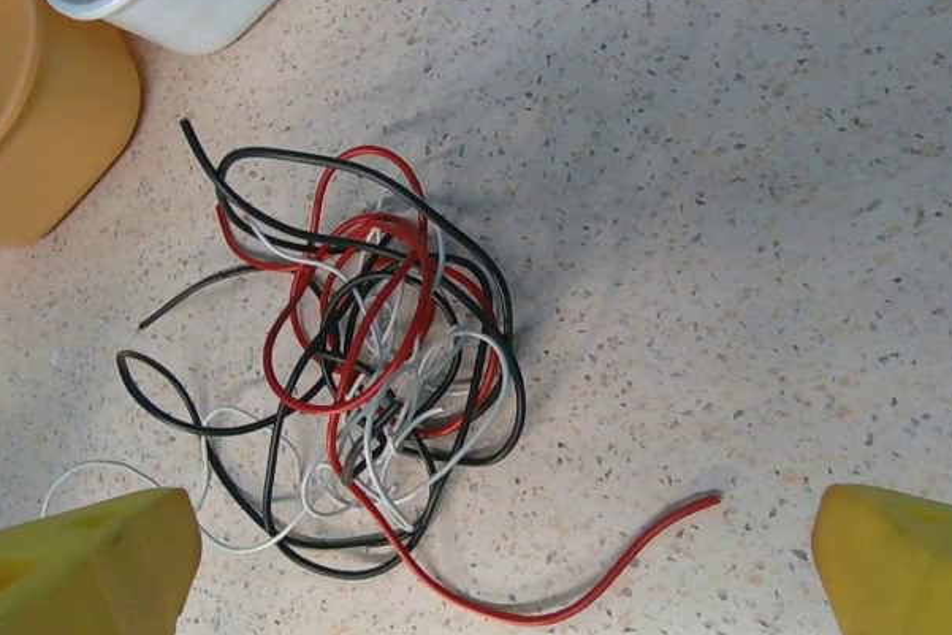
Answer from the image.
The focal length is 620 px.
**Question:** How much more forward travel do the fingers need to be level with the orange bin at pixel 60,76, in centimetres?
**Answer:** about 23.5 centimetres

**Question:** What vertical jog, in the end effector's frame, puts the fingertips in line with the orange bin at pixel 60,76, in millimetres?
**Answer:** up: 34 millimetres

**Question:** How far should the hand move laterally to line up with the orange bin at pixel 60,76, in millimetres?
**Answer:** left: 207 millimetres

